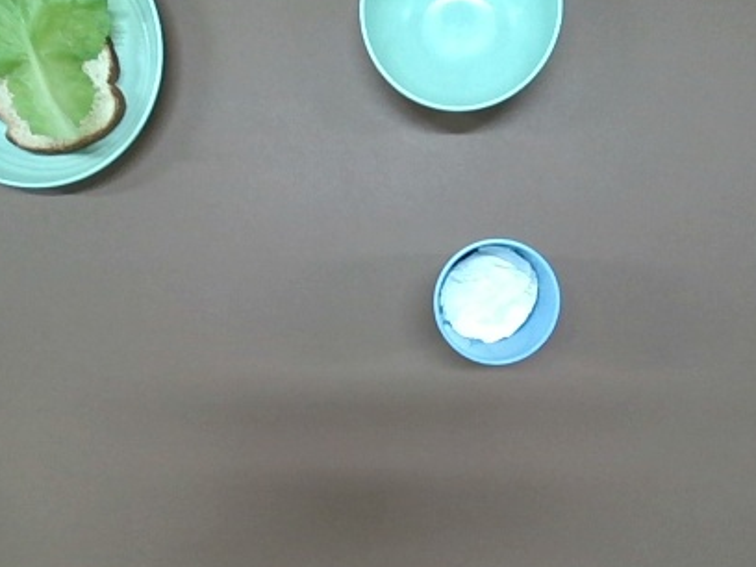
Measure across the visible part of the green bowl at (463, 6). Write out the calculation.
True span ≈ 13.9 cm
Opposite edges: (360, 6), (562, 6)
Span in the image = 562 - 360 = 202 px
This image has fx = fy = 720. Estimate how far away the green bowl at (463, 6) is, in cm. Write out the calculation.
Depth = focal length * true span / span in the image = 720 * 13.9 / 202 = 49.5 cm
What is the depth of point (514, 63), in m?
0.514
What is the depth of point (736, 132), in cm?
53.1
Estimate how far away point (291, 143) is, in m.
0.546
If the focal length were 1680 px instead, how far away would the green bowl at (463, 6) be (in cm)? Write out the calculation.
Depth = focal length * true span / span in the image = 1680 * 13.9 / 202 = 115.6 cm
